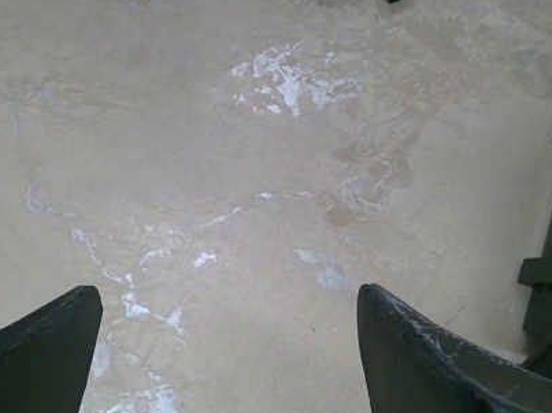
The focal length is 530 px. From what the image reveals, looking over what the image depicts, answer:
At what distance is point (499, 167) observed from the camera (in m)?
0.317

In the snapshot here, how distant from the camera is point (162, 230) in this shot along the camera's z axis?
311mm

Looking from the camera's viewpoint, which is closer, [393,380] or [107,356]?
[393,380]

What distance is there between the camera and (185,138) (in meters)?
0.319

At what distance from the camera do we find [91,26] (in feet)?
1.083

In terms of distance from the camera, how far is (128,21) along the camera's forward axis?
0.331 meters

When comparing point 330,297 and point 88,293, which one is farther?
point 330,297

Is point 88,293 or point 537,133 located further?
point 537,133

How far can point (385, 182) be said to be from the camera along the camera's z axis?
0.315 metres

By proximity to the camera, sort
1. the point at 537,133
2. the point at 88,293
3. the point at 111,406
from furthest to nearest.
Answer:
the point at 537,133, the point at 111,406, the point at 88,293

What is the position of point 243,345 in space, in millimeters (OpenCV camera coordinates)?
(-19, 79, 301)

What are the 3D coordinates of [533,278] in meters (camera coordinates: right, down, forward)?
(0.138, 0.038, 0.289)

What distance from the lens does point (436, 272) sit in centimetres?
30.8

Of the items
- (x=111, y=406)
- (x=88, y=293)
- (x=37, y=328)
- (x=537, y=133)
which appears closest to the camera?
(x=37, y=328)

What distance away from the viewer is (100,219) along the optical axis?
31.2 centimetres

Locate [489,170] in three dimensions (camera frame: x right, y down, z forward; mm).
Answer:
(125, -21, 317)

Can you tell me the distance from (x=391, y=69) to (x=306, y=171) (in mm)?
82

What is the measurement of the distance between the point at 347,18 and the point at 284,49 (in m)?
0.044

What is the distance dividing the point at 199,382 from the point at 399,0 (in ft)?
0.839

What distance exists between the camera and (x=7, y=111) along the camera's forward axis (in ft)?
1.056

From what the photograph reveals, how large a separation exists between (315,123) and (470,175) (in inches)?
3.77

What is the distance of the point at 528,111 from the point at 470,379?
0.281m

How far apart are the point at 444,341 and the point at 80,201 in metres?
0.261
